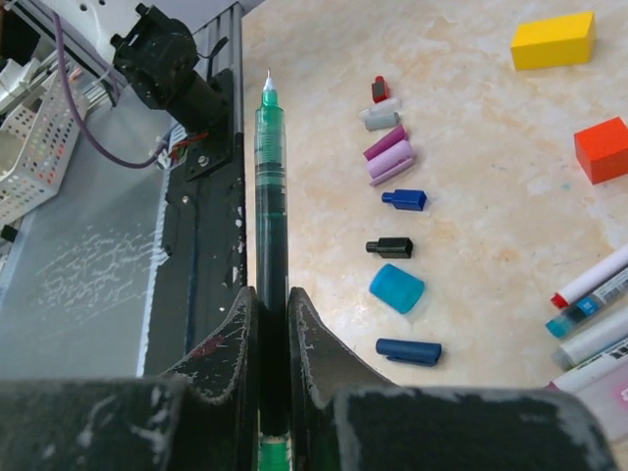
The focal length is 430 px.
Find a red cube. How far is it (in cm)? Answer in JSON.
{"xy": [605, 148], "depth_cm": 24.7}
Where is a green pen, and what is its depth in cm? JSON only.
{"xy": [269, 167], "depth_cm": 12.6}
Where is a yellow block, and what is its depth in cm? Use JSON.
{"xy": [552, 40], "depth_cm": 30.6}
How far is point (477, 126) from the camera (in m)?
0.337
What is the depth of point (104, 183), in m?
0.670
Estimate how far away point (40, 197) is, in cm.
75.5
